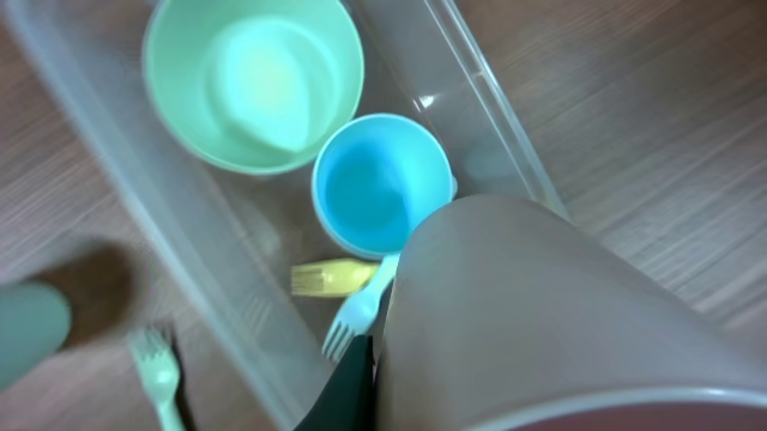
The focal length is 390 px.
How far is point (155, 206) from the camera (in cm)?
18.6
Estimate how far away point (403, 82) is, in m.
0.28
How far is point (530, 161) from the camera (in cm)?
19.9
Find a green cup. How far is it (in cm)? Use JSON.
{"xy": [254, 64], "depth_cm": 25.3}
